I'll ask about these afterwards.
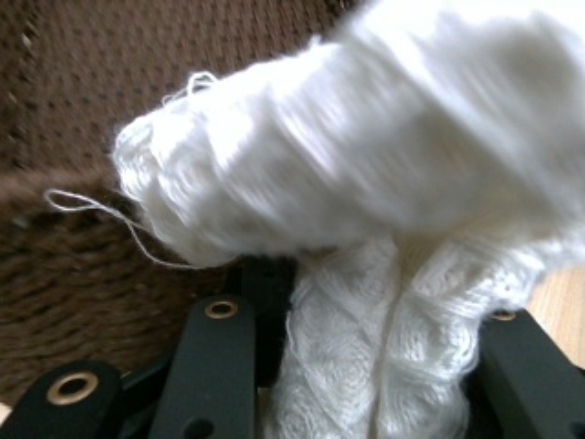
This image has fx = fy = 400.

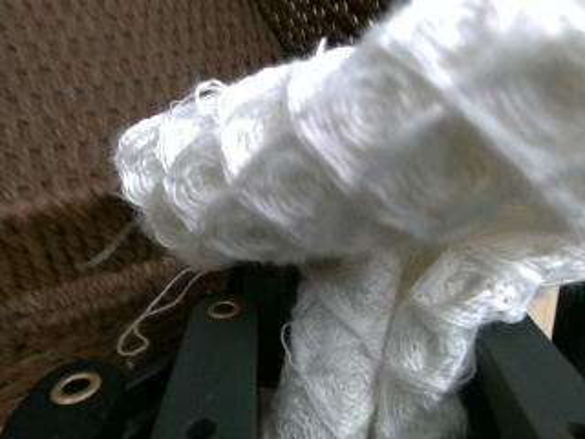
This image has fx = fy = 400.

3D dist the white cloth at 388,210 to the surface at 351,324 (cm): 2.5
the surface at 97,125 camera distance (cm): 24.3
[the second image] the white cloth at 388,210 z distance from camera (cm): 5.4
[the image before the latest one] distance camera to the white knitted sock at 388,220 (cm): 5.7
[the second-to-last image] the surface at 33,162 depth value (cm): 23.0
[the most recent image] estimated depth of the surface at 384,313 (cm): 6.8
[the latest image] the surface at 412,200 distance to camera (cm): 5.3
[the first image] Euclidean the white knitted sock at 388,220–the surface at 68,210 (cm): 6.9
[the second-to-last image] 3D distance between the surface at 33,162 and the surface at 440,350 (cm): 24.7
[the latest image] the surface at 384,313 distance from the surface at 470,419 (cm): 2.3
